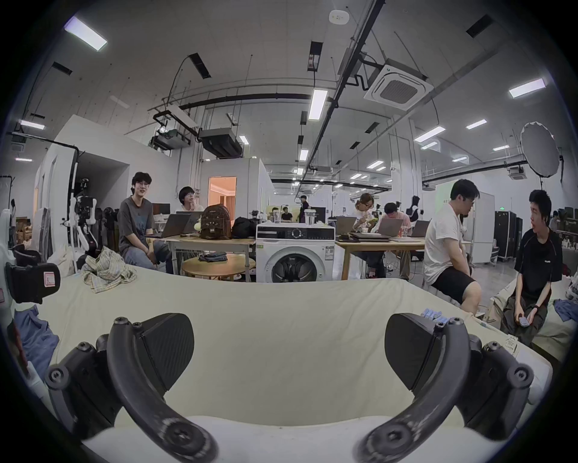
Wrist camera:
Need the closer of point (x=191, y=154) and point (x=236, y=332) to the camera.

Point (x=236, y=332)

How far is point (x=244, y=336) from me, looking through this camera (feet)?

1.4 feet

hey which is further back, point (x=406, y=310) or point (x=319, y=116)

Point (x=319, y=116)

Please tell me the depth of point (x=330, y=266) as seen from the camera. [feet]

4.1 feet

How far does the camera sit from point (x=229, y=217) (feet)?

4.2 feet

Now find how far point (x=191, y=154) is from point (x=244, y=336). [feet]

21.5 feet

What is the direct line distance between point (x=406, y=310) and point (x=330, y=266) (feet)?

2.5 feet

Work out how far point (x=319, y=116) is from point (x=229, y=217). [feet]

12.4 feet

